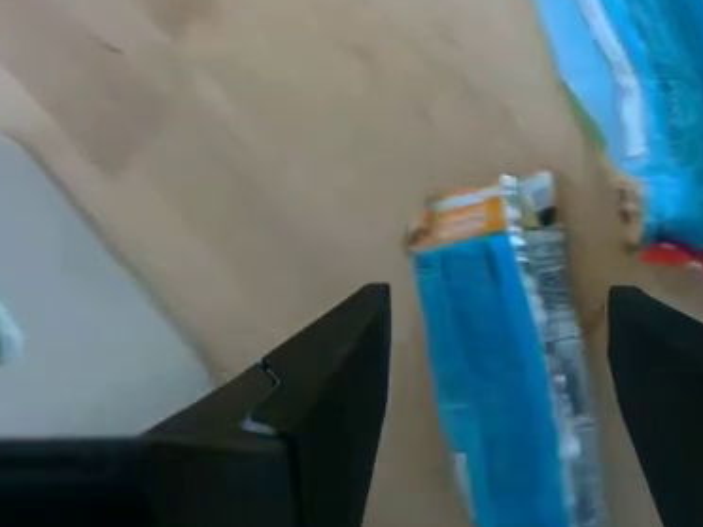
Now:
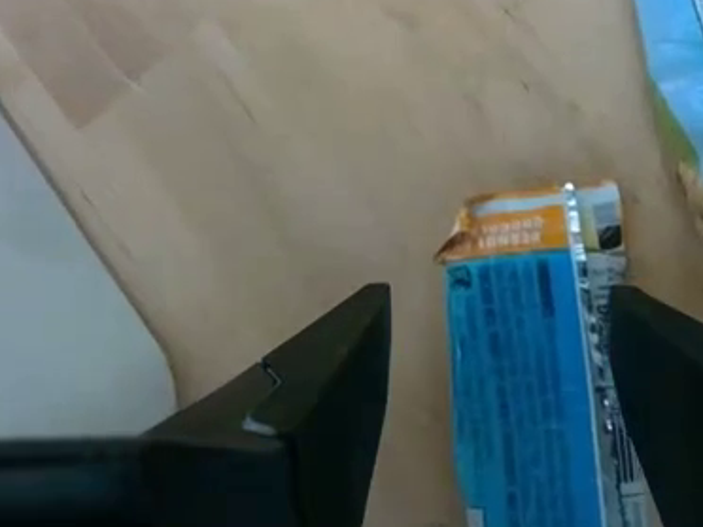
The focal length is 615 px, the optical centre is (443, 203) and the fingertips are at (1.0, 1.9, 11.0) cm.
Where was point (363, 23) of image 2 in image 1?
[327, 61]
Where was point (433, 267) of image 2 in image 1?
[404, 257]
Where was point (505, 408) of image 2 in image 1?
[474, 368]
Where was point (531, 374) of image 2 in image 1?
[492, 337]
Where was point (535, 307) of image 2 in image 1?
[486, 281]
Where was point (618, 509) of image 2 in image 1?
[572, 436]
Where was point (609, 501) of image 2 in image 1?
[564, 431]
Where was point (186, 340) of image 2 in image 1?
[207, 338]
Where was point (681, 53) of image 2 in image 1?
[582, 57]
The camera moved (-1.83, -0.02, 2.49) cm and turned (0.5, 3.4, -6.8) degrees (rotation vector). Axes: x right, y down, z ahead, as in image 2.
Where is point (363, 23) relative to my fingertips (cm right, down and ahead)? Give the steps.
Same point in image 1: (327, 61)
Lens distortion: small
With the camera's turn undone = (327, 61) rotated by (-0.5, -3.4, 6.8) degrees = (307, 50)
Shift in x = 307 - 363 = -56 px
Pixels from centre = 307 - 443 = -136 px
Depth = (focal length * move right - pixels from centre * move ahead) / shift = (615 * (-1.83) - (-136) * 2.49) / (-56) = (-1125.45 - (-338.64)) / (-56) = -786.81 / (-56) = 14.1 cm
Right of the camera = (x - centre x) * depth / focal length = (363 - 443) * 14.1 / 615 = -1.8 cm
Down from the camera = (y - centre y) * depth / focal length = (23 - 203) * 14.1 / 615 = -4.1 cm
Offset = (right, down, depth) - fingertips = (-1.8, -4.1, 14.1) - (1.0, 1.9, 11.0) = (-2.8, -6.0, 3.1) cm
Would closing now pinch that exact spot? no
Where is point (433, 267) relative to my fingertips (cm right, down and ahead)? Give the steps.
Same point in image 1: (404, 257)
Lens distortion: small
With the camera's turn undone = (404, 257) rotated by (-0.5, -3.4, 6.8) degrees = (361, 256)
Shift in x = 361 - 433 = -72 px
Pixels from centre = 361 - 443 = -82 px
Depth = (focal length * move right - pixels from centre * move ahead) / shift = (615 * (-1.83) - (-82) * 2.49) / (-72) = (-1125.45 - (-204.18)) / (-72) = -921.27 / (-72) = 12.8 cm
Right of the camera = (x - centre x) * depth / focal length = (433 - 443) * 12.8 / 615 = -0.2 cm
Down from the camera = (y - centre y) * depth / focal length = (267 - 203) * 12.8 / 615 = 1.3 cm
Offset = (right, down, depth) - fingertips = (-0.2, 1.3, 12.8) - (1.0, 1.9, 11.0) = (-1.2, -0.6, 1.8) cm
Would closing now pinch that exact spot? no
